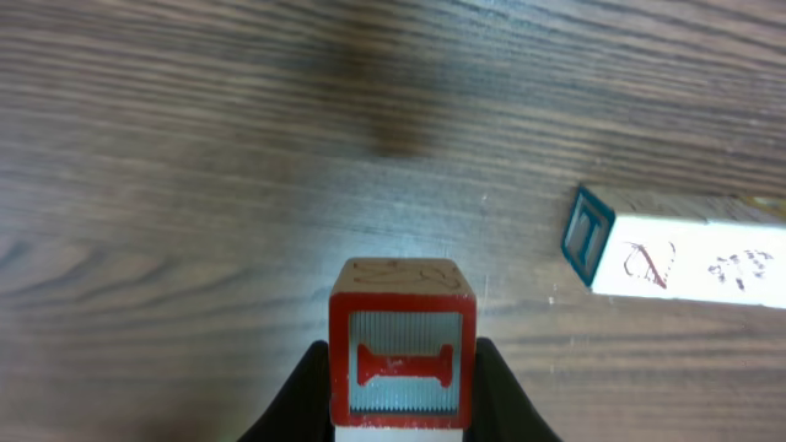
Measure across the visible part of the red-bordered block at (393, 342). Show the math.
Actual span ≈ 3.0 cm
Edges: (330, 342), (475, 344)
Span in pixels = √((475 − 330)² + (344 − 342)²) = 145 px
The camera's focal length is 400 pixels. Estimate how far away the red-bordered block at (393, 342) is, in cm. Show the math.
Depth = focal length × actual span / span in pixels = 400 × 3.0 / 145 = 8.3 cm
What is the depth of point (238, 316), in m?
0.18
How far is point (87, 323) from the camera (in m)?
0.18
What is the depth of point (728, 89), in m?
0.14
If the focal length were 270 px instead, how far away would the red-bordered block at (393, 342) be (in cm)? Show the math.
Depth = focal length × actual span / span in pixels = 270 × 3.0 / 145 = 5.6 cm
